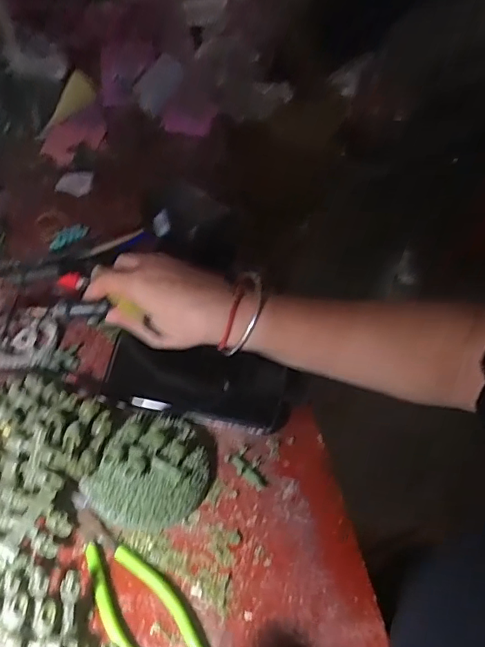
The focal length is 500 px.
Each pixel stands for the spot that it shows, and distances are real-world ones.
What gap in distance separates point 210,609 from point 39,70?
0.74 m

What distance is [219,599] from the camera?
0.33 metres

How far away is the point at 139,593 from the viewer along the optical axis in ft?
1.05

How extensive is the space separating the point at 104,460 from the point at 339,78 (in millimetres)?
2503

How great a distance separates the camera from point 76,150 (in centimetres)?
75.0

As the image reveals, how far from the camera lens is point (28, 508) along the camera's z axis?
1.071ft

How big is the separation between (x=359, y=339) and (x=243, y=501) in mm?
158

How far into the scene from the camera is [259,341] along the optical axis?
433 mm

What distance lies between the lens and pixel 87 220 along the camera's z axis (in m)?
0.66

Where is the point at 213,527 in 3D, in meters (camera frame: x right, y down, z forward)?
(-0.021, 0.163, 0.373)

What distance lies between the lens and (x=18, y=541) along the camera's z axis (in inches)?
12.01

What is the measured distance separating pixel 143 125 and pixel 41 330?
44.0 centimetres

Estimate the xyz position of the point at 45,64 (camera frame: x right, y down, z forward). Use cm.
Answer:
(-27.5, -32.7, 77.3)

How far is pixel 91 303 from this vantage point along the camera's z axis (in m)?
0.48

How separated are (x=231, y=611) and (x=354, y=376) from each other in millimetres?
222

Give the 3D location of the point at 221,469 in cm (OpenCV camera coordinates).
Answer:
(-1.7, 12.7, 41.4)

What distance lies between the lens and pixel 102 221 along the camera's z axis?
2.172 feet
